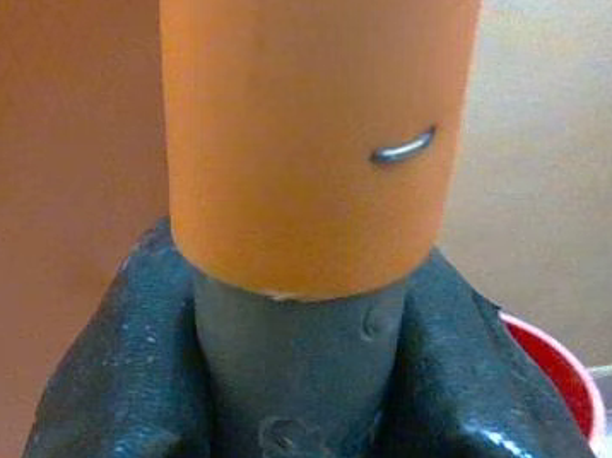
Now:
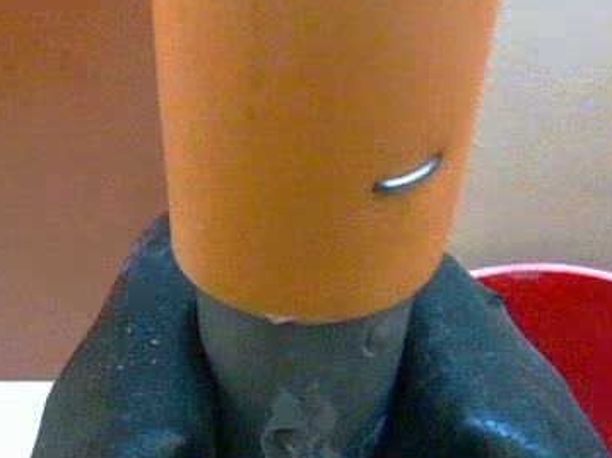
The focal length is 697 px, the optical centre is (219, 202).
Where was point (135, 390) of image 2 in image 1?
on the gripper
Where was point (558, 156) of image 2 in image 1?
hidden
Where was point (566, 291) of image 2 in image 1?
hidden
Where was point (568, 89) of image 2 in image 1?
hidden
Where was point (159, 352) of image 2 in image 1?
on the gripper
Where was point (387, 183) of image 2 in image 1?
moved
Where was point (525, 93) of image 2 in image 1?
hidden
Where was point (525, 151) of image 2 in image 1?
hidden
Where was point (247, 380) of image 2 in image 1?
on the gripper
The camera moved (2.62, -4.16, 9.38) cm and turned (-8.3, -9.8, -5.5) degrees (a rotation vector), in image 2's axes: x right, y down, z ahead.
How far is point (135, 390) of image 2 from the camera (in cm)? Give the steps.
Match in image 1: it moves with the camera, so can't triangulate
Estimated depth ≈ 6.0 cm
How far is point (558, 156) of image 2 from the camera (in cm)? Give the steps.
Match in image 1: hidden, so can't triangulate
Estimated depth ≈ 66.1 cm
